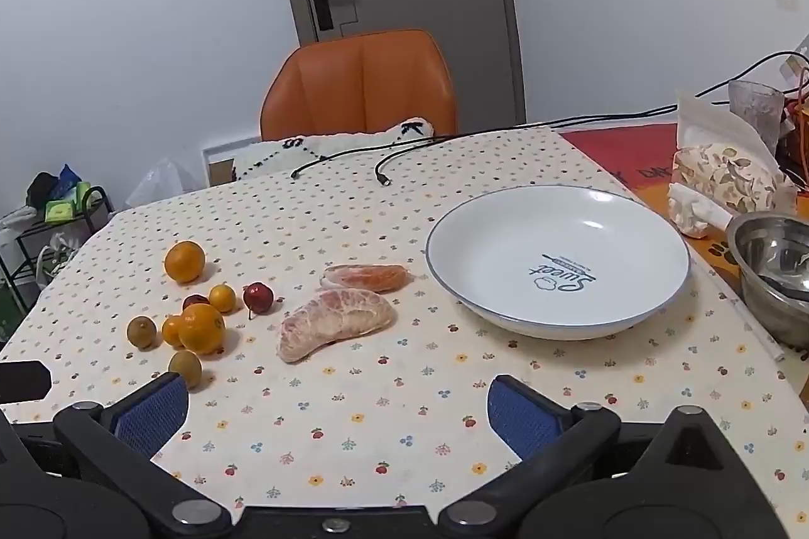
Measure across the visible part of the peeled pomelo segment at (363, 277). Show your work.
Physical size: about 7.3 cm
Edges: (321, 277), (408, 279)
Apparent size = sqrt((408 - 321)^2 + (279 - 277)^2) = 87 px
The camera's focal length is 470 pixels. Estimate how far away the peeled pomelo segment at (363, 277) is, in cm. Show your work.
Depth = focal length * physical size / apparent size = 470 * 7.3 / 87 = 39.4 cm
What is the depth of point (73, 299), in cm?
48.8
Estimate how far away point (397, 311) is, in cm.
36.3
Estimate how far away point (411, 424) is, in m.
0.26
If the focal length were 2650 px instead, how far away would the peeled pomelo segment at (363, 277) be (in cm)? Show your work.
Depth = focal length * physical size / apparent size = 2650 * 7.3 / 87 = 222.4 cm
